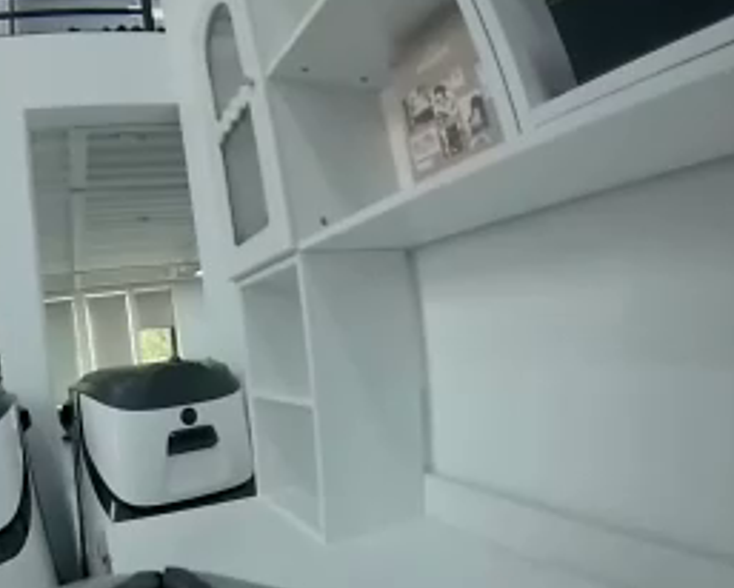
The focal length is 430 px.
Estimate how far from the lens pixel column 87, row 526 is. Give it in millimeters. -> 1036 mm
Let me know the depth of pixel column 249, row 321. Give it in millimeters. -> 900 mm
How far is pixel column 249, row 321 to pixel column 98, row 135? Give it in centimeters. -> 198.8 cm
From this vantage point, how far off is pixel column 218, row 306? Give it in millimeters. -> 1665 mm
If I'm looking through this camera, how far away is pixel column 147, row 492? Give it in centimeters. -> 99.1 cm
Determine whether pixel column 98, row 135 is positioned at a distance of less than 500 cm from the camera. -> yes
